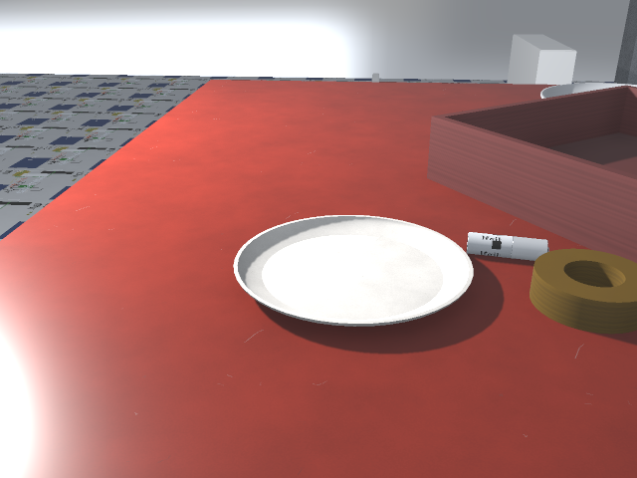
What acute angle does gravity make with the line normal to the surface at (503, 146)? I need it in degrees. Approximately 90 deg
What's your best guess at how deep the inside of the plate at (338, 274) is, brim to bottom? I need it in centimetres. Approximately 0.8 cm
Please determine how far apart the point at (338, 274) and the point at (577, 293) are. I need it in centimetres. Approximately 13.6 cm
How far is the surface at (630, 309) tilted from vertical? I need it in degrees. Approximately 0 deg
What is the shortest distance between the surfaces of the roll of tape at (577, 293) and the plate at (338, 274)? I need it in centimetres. Approximately 3.3 cm
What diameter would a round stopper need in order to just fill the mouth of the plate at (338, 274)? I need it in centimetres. Approximately 14.0 cm
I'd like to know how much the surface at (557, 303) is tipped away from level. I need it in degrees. Approximately 90 deg
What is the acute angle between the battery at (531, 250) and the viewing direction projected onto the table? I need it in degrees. Approximately 75 deg
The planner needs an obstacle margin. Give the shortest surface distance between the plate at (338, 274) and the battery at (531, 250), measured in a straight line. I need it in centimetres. Approximately 0.8 cm
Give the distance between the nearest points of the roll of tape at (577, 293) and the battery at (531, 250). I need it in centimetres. Approximately 1.6 cm
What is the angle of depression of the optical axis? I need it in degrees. Approximately 25 deg
